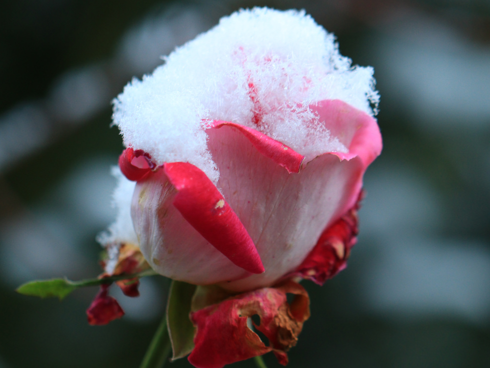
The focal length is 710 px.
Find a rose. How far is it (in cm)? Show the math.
Location: (244, 174)
Opposite edges: (208, 367), (276, 12)
Apparent span = sqrt((276 - 208)^2 + (367 - 12)^2) = 361 px
Real span: about 6.9 cm
Distance = focal length * real span / apparent span = 710 * 6.9 / 361 = 13.6 cm
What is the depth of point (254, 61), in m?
0.138
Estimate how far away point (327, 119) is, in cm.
14.1
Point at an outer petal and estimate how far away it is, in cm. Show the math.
Location: (293, 195)
Opposite edges: (222, 283), (369, 115)
Apparent span = sqrt((369 - 222)^2 + (283 - 115)^2) = 223 px
Real span: about 4.3 cm
Distance = focal length * real span / apparent span = 710 * 4.3 / 223 = 13.7 cm
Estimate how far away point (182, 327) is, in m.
0.145
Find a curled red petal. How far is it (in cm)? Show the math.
Location: (236, 330)
Opposite edges: (189, 356), (308, 303)
Apparent span = sqrt((308 - 189)^2 + (356 - 303)^2) = 130 px
Real span: about 2.5 cm
Distance = focal length * real span / apparent span = 710 * 2.5 / 130 = 13.7 cm
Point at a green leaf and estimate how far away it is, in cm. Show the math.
Location: (70, 286)
Opposite edges: (17, 291), (155, 273)
Apparent span = sqrt((155 - 17)^2 + (291 - 273)^2) = 139 px
Real span: about 2.7 cm
Distance = focal length * real span / apparent span = 710 * 2.7 / 139 = 13.8 cm
